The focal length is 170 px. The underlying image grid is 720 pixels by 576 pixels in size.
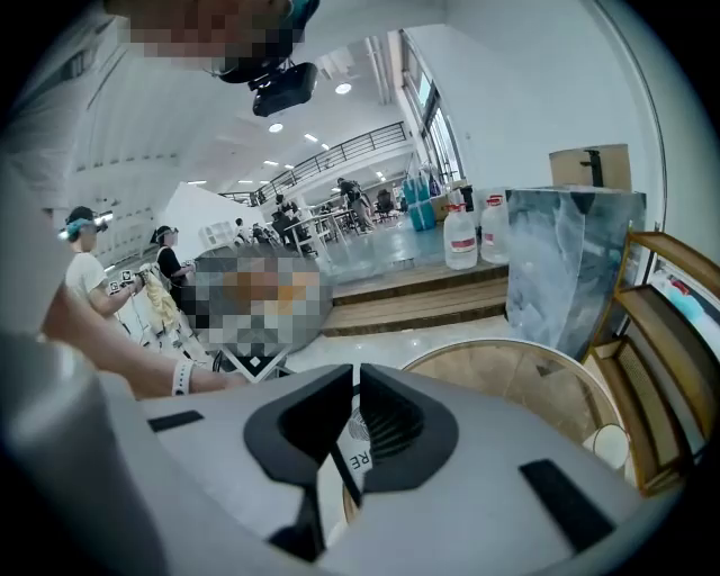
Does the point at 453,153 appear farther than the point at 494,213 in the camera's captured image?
Yes

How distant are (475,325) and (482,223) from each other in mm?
881

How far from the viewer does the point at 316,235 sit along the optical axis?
2715 millimetres

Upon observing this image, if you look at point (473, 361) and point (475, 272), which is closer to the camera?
point (473, 361)

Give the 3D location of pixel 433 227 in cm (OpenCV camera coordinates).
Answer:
(129.8, -93.2, 273.4)

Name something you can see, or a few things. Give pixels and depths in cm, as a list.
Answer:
- round table [494, 345]: 39.0 cm

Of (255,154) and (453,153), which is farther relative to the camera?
(255,154)

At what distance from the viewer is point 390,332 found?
4.053 ft

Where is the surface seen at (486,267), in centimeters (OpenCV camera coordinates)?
(106.5, -11.9, 122.0)

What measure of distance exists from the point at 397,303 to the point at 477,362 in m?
0.996

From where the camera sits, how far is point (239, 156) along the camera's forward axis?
516.1 centimetres

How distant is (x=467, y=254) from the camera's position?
1259mm

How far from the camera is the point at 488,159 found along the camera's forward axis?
1374 millimetres

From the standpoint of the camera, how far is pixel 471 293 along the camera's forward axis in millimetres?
1163

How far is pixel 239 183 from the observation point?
597.2cm

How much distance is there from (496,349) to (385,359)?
2.458 feet

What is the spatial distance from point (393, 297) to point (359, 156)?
6.953 meters

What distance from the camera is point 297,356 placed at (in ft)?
4.252
